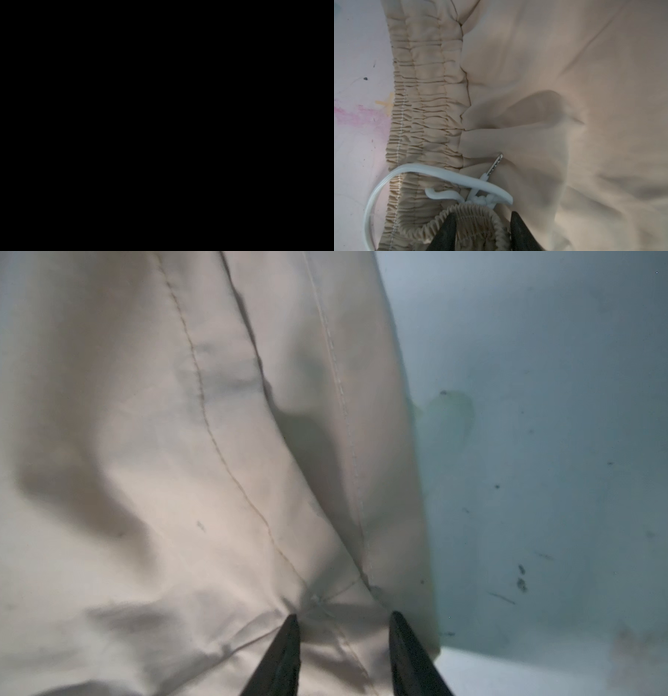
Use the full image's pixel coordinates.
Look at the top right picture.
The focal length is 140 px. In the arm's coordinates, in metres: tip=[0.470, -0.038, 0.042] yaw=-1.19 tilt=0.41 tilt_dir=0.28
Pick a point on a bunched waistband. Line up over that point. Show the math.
Bunched waistband: pixel (426, 112)
Going straight down, the gripper lands at: (480, 218)
Gap right in the picture ≈ -0.042 m
Gap up in the picture ≈ 0.067 m
Picture right, in the arm's axes = (cos(yaw), sin(yaw)) = (cos(-1.19), sin(-1.19)) = (0.372, -0.928)
Picture up, in the arm's axes = (-sin(yaw), cos(yaw)) = (0.928, 0.372)
Move = gap right × picture right + gap up × picture up = -0.042 × (0.372, -0.928) + 0.067 × (0.928, 0.372) = (0.047, 0.064) m
New position = tip + move = (0.470, -0.038) + (0.047, 0.064) = (0.517, 0.026) m
Length of the move = √(0.047² + 0.064²) = 0.079 m
Lined up already (within 0.02 m)? 0.079 ≥ 0.02, so no
